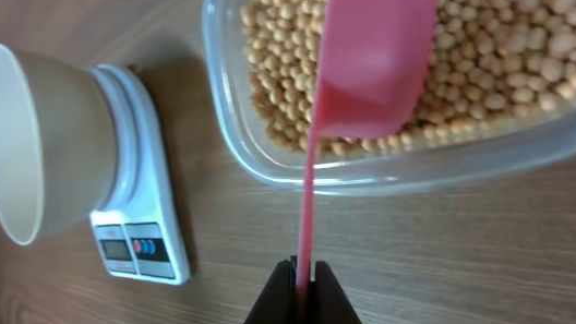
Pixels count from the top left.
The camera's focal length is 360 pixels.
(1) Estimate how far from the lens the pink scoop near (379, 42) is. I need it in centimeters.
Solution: Roughly 10.9cm
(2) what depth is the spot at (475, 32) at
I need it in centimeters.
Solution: Roughly 13.1cm
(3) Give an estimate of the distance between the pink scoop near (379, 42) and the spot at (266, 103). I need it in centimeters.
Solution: Roughly 7.2cm
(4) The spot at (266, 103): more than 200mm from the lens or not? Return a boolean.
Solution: False
